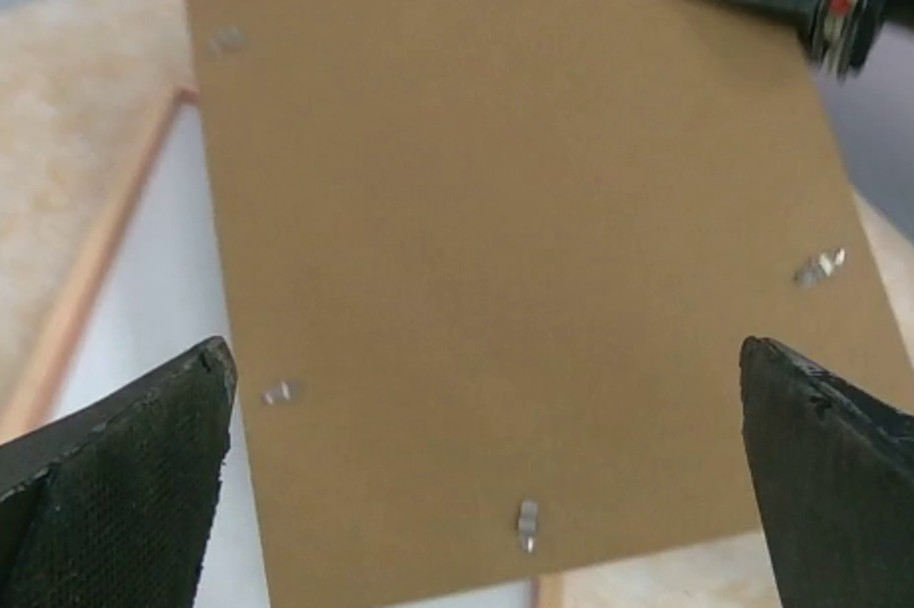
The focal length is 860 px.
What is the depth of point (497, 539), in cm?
37.6
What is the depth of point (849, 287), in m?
0.353
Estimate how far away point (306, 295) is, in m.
0.427
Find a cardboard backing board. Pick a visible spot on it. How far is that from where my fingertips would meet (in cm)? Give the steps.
Where the fingertips would meet: at (489, 360), depth ≈ 14.9 cm
Cardboard backing board: at (529, 187), depth ≈ 41.1 cm
Ahead = object depth − fingertip depth = 41.1 − 14.9 = 26.2 cm
Right of the fingertips ≈ 1.9 cm
Down from the fingertips ≈ -4.8 cm
Straight-line distance = √(ahead² + right² + down²) = √(26.2² + 1.9² + (-4.8)²) = 26.7 cm
